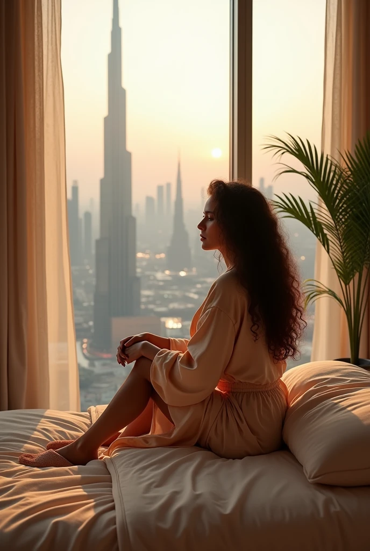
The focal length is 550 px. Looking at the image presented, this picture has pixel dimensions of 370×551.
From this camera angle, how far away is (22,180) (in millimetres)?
2932

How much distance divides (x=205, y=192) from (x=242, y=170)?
0.27 m

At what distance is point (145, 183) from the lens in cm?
334

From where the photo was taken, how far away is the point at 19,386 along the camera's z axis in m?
2.94

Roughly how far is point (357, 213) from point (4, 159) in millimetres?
1873

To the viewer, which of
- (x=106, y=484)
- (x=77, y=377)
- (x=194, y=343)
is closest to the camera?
(x=106, y=484)

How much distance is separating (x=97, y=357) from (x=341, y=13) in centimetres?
262

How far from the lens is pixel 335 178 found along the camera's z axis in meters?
3.11

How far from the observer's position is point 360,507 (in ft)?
4.56

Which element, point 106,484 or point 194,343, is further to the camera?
point 194,343

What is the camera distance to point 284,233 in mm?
2111

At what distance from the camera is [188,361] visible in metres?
1.81

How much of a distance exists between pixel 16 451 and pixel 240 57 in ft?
8.60

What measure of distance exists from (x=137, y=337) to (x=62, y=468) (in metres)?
0.57

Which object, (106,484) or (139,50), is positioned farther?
(139,50)

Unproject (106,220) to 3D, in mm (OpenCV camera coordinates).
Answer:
(-474, -329, 3295)

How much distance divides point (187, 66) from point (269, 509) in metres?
2.73

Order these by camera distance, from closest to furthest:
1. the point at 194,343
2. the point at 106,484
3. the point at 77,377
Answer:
the point at 106,484, the point at 194,343, the point at 77,377

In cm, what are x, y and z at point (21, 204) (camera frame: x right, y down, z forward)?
(-87, -38, 293)

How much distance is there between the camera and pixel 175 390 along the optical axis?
1.78 m

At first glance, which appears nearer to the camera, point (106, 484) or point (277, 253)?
point (106, 484)

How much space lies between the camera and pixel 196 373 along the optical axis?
1754mm

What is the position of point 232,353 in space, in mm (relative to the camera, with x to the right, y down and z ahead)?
(158, 258, 1820)
